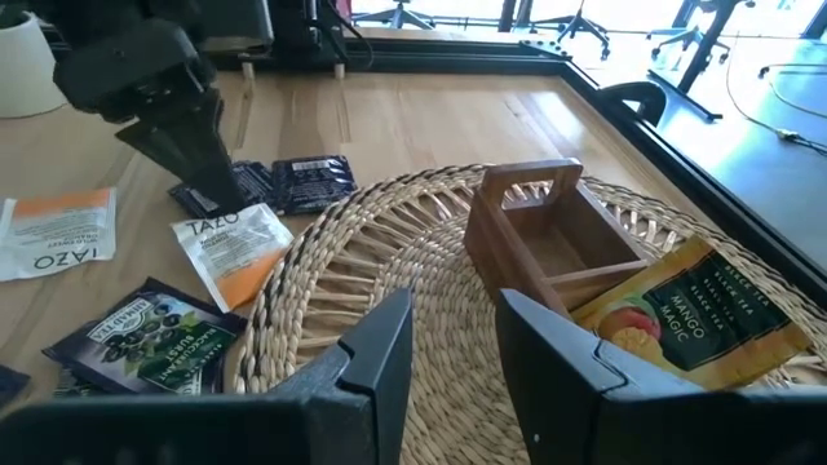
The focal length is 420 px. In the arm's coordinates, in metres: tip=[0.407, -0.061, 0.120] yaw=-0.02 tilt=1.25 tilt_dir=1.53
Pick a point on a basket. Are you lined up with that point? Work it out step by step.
Basket: at (380, 246)
Going straight down, the gripper lands: below the picture
Error right in the picture ≈ -0.032 m
Error up in the picture ≈ 0.154 m
Picture right, in the arm's axes = (cos(yaw), sin(yaw)) = (cos(-0.02), sin(-0.02)) = (1.000, -0.020)
Picture up, in the arm's axes = (-sin(yaw), cos(yaw)) = (0.020, 1.000)
Move = error right · picture right + error up · picture up = -0.032 · (1.000, -0.020) + 0.154 · (0.020, 1.000) = (-0.029, 0.155) m
New position = tip + move = (0.407, -0.061) + (-0.029, 0.155) = (0.378, 0.094) m
Distance to move = √((-0.029)² + 0.155²) = 0.158 m
Lined up (within 0.02 m)? 0.158 ≥ 0.02, so no
